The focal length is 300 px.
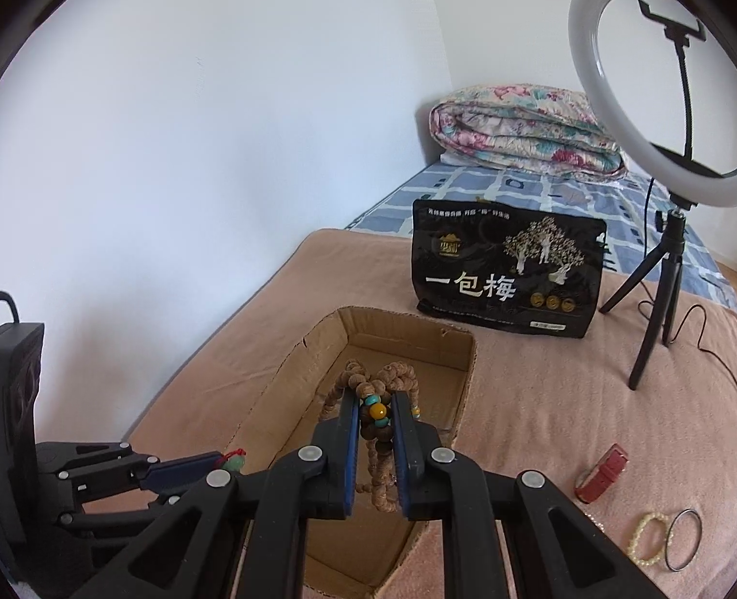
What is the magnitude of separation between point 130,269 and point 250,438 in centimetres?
30.0

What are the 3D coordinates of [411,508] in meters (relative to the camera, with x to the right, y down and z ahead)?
(0.011, 0.053, 0.062)

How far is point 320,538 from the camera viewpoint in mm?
193

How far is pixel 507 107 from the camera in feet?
2.428

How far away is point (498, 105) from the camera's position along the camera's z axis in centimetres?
74.7

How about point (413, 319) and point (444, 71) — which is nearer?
point (413, 319)

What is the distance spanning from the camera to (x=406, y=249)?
21.01 inches

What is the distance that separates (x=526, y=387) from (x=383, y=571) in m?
0.235

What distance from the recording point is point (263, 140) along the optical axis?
1.520 feet

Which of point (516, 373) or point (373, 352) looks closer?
point (516, 373)

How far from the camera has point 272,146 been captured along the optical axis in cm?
48.5

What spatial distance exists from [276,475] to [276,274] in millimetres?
536

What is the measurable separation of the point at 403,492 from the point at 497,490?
0.087 ft

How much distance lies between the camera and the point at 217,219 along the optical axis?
0.433 m

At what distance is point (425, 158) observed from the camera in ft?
3.381

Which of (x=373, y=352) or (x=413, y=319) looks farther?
(x=373, y=352)

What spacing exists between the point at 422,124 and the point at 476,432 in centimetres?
106.5

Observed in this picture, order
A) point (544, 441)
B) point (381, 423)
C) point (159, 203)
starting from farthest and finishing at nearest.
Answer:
point (159, 203)
point (544, 441)
point (381, 423)

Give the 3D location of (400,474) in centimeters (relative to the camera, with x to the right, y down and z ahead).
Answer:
(0.9, 4.9, 7.4)

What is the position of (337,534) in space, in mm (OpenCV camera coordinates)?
(-27, 200, 194)

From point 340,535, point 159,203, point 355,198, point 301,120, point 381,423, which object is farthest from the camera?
point 355,198

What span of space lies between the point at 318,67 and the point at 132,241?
1.707 ft

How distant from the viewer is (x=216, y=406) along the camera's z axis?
0.335 m
